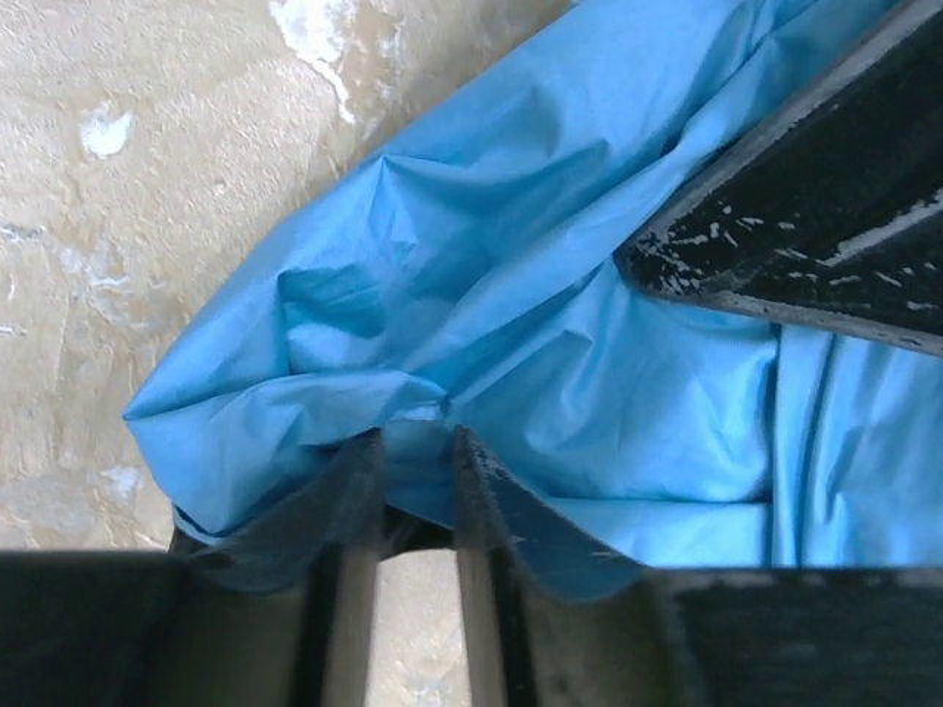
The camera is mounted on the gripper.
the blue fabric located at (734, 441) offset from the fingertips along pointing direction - 0.006 m
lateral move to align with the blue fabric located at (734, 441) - right by 0.074 m
